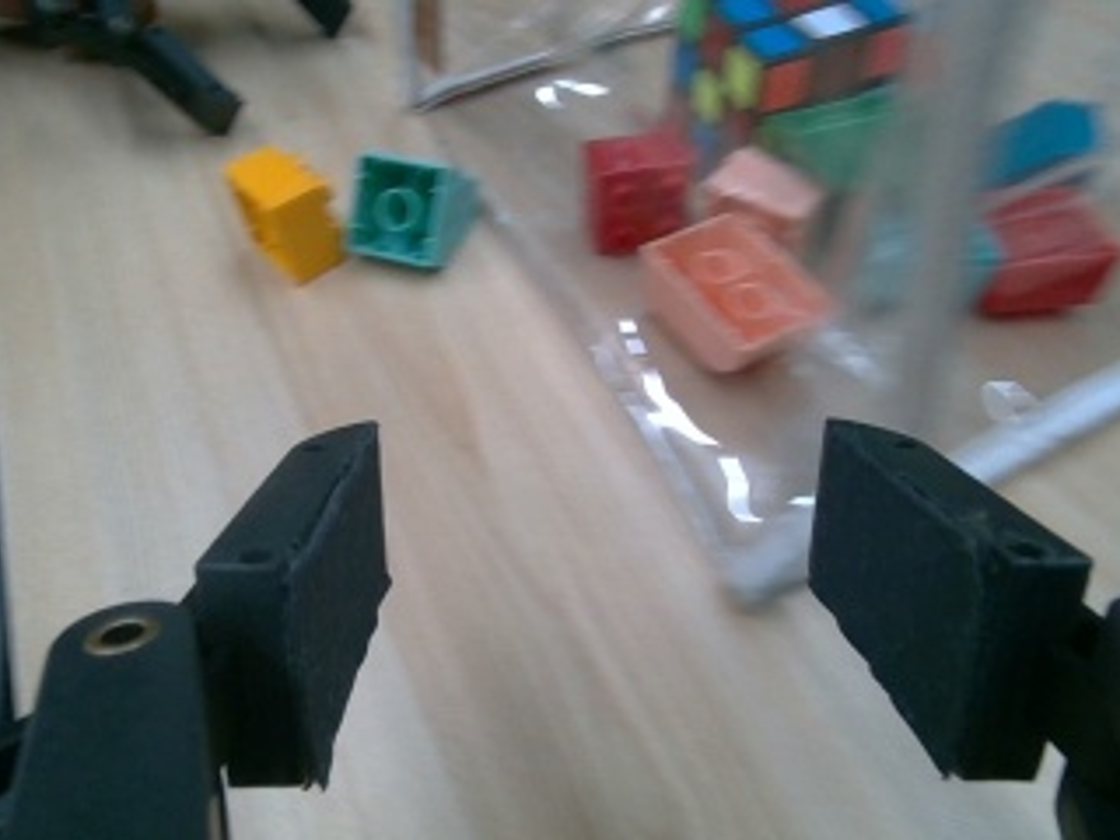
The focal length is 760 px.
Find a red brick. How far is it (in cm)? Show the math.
Pixel: (642, 187)
Edges: (587, 200), (687, 183)
Apparent size = sqrt((687 - 587)**2 + (200 - 183)**2) = 101 px
True size ~ 3.1 cm
Distance from the camera = focal length * true size / apparent size = 760 * 3.1 / 101 = 23.3 cm
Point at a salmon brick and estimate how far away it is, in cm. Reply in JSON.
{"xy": [736, 292], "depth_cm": 21.0}
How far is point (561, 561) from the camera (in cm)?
18.9
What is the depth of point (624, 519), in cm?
19.5
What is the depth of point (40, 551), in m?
0.199
